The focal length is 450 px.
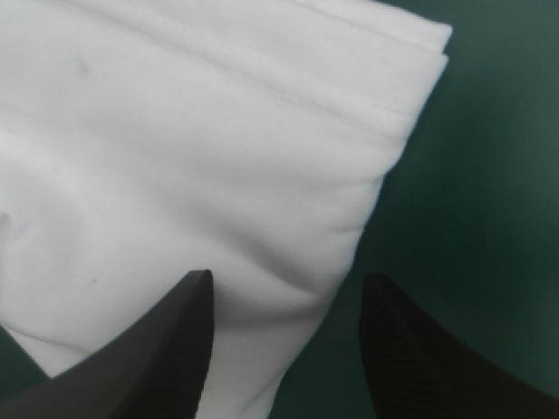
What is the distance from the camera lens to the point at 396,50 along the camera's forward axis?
119mm

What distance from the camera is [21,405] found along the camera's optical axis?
0.063 metres

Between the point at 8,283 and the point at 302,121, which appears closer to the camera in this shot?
the point at 302,121

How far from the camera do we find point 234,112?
0.129 metres

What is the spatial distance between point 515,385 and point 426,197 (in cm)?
6.6

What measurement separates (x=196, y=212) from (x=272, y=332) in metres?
0.044

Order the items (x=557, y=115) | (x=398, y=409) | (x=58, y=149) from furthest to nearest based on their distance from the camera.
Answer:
(x=58, y=149) > (x=557, y=115) > (x=398, y=409)

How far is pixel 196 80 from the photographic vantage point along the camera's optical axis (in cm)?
13.1

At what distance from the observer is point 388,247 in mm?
136

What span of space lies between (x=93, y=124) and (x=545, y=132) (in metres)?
0.130

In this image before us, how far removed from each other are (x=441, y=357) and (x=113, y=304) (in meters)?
0.102

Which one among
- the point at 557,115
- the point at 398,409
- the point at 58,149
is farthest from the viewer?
the point at 58,149

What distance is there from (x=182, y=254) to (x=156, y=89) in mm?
51

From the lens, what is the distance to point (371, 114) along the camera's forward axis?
0.121 m

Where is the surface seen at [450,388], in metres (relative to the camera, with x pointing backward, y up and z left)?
(-0.070, -0.027, -0.026)

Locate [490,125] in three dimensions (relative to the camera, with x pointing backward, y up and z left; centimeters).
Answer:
(-12.0, 2.3, -5.7)

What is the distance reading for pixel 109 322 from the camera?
5.68 inches

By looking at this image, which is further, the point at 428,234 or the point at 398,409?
the point at 428,234

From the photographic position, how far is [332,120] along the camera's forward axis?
12.4 centimetres

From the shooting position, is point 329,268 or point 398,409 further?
point 329,268

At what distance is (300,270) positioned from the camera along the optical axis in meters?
0.134

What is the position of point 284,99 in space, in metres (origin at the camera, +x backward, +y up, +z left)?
(-0.126, 0.031, -0.002)

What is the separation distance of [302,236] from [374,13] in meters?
0.065
